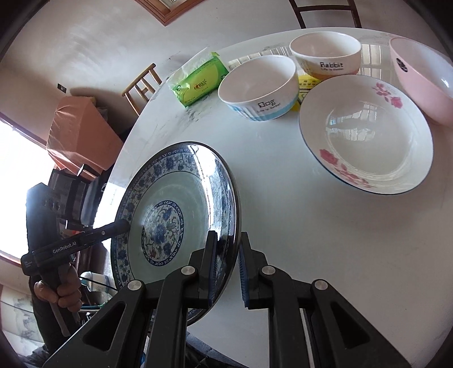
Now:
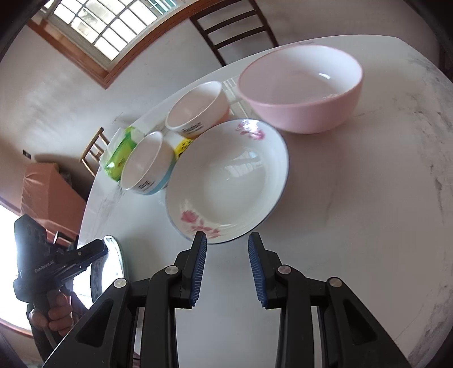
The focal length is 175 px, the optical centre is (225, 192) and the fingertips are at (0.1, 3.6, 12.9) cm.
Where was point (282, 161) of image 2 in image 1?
[424, 138]
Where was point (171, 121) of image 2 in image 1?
[297, 50]
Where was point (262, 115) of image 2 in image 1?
[407, 86]
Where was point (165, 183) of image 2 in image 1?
[283, 113]
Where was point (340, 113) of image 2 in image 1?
out of view
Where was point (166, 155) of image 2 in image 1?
[295, 82]
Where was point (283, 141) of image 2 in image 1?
[425, 120]
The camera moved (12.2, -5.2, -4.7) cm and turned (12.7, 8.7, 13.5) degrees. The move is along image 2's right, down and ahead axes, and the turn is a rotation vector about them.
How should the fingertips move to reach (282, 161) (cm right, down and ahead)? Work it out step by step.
Same point in image 1: (424, 138)
Lens distortion: too large to triangulate
Depth ≈ 17.6 cm
Right of the camera ≈ 6.0 cm
Down from the camera ≈ -3.2 cm
Offset = (right, down, depth) − fingertips = (6.0, -3.2, 17.6) − (0.1, 3.6, 12.9) = (5.9, -6.8, 4.7) cm
Would the fingertips close on that exact spot? no
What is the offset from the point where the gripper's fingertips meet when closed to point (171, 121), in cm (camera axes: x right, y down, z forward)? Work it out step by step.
Same point in image 1: (297, 50)
Lens distortion: too large to triangulate
Depth ≈ 28.0 cm
Right of the camera ≈ -9.5 cm
Down from the camera ≈ -12.4 cm
Offset = (right, down, depth) − fingertips = (-9.5, -12.4, 28.0) − (0.1, 3.6, 12.9) = (-9.6, -16.0, 15.1) cm
Would the fingertips close on that exact spot? no
